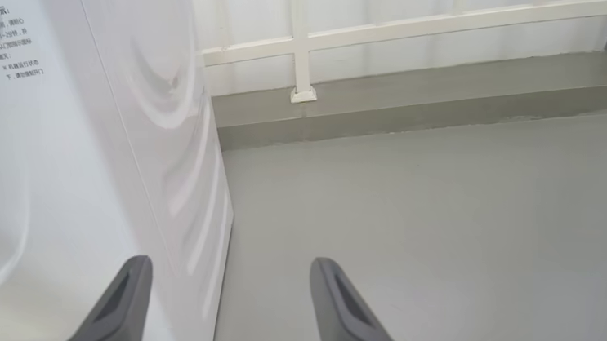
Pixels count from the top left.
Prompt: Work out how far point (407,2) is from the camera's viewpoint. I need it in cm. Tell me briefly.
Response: The depth is 100.0cm.

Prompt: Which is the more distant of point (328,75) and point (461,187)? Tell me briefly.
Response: Farther: point (328,75)

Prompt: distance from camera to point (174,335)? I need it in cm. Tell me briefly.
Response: Looks like 38.1cm.

